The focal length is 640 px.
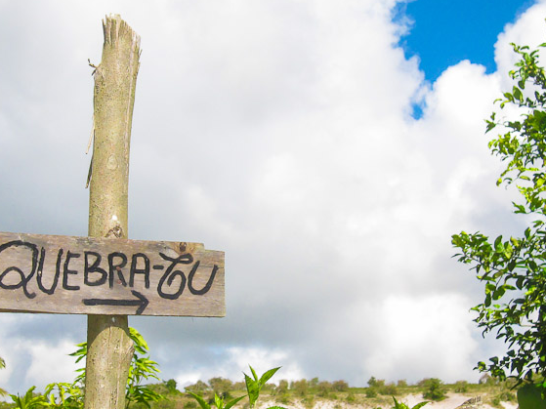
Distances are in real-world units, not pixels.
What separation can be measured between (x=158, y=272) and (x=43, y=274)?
0.54 metres

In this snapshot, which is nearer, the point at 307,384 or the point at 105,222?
the point at 105,222

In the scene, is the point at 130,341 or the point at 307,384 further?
the point at 307,384

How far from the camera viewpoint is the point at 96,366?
2.96 metres

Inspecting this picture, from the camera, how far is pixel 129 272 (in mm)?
3049

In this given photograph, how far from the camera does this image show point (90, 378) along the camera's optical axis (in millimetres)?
2956

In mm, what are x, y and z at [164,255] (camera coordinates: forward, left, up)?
(3115, 533, -249)

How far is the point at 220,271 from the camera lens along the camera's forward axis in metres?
3.23

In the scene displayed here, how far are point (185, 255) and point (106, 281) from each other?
1.32 ft

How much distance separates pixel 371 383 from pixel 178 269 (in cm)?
3766

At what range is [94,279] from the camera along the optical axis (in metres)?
2.99

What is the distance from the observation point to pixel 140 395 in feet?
12.4

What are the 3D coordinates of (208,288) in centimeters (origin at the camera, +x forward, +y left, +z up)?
(317, 32, -42)

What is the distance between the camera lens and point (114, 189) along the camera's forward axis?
3224 mm

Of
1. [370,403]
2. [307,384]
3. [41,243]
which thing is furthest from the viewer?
[307,384]

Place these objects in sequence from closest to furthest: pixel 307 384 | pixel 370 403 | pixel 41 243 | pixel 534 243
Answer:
pixel 41 243
pixel 534 243
pixel 370 403
pixel 307 384

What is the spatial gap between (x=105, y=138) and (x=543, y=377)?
124 inches

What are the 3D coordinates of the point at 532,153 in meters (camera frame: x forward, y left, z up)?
(5.32, -2.09, 0.40)

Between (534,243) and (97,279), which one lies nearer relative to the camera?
(97,279)

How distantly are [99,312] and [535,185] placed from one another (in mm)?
3160

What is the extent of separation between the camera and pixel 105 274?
3.01 metres

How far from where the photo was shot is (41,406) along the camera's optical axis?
3770 mm

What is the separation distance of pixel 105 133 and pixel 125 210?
0.41 m
